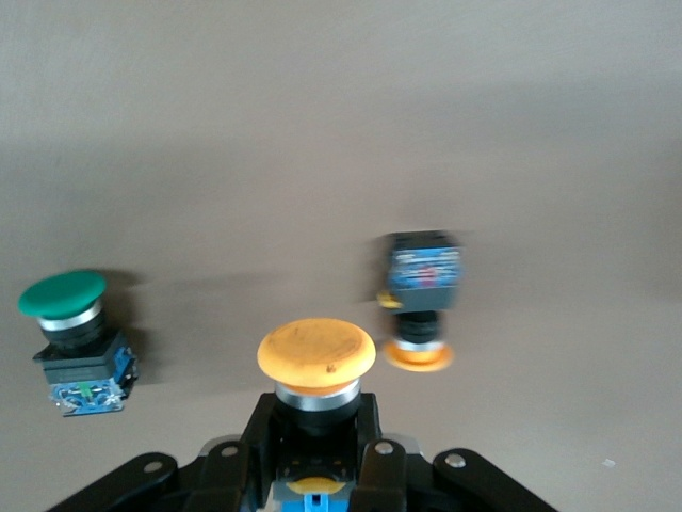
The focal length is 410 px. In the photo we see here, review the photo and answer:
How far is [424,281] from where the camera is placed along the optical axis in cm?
22.7

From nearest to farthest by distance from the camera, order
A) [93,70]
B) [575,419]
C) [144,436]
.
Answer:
[93,70], [144,436], [575,419]

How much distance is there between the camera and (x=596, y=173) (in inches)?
9.51

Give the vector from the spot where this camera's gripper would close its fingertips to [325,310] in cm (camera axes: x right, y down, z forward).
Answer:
(-0.1, -3.1, 9.4)

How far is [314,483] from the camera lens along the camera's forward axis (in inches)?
4.95

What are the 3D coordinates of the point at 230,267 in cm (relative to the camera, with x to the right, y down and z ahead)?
(-6.6, 0.4, 23.9)

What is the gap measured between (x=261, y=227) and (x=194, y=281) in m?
0.051

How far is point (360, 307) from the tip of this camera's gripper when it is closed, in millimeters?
104

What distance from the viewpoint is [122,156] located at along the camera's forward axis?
208 mm

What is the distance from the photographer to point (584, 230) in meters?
0.256

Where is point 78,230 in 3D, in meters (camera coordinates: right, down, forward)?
(-0.143, -0.016, 0.220)

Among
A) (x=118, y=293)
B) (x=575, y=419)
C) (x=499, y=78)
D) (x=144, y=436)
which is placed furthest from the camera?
(x=575, y=419)

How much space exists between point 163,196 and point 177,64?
0.216ft

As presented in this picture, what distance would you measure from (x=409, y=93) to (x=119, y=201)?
0.531ft

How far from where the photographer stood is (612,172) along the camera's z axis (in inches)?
9.55

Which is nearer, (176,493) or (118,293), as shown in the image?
(176,493)

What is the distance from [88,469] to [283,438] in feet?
0.768

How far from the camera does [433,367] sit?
0.246 m

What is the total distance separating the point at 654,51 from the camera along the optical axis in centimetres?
21.8

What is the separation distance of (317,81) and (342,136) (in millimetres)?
29

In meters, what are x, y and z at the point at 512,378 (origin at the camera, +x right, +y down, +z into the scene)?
(0.121, 0.085, 0.297)

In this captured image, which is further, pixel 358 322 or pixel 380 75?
pixel 358 322

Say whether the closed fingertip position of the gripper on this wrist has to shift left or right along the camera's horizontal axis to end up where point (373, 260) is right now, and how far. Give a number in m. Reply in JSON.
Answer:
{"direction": "right", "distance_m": 0.028}

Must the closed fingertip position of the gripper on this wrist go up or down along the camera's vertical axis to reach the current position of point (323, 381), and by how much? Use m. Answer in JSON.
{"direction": "up", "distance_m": 0.027}

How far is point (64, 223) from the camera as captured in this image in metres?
0.218

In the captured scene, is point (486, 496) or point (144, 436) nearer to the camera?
point (486, 496)

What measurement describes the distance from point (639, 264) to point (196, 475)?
11.42 inches
